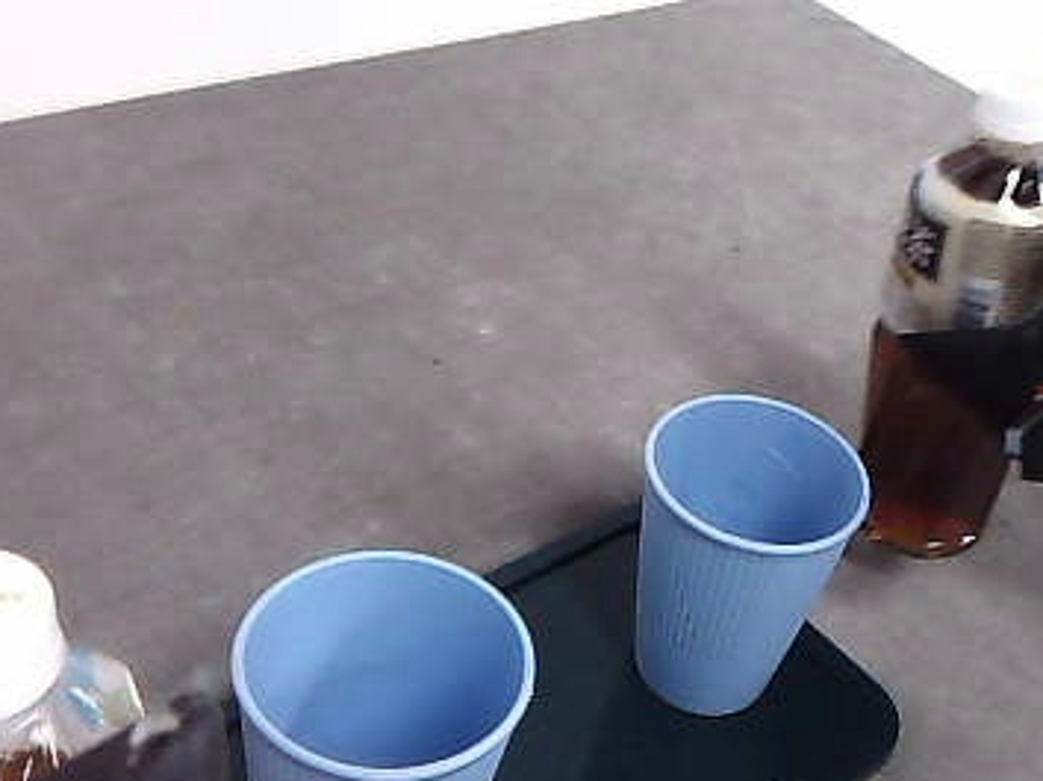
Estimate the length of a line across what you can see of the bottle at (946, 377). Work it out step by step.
Physical span ≈ 20.9 cm
Edge pixels: (898, 547), (1030, 85)
Apparent span = sqrt((1030 - 898)^2 + (547 - 85)^2) = 480 px
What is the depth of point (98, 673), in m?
0.280
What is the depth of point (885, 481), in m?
0.585
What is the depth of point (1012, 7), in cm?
159.6
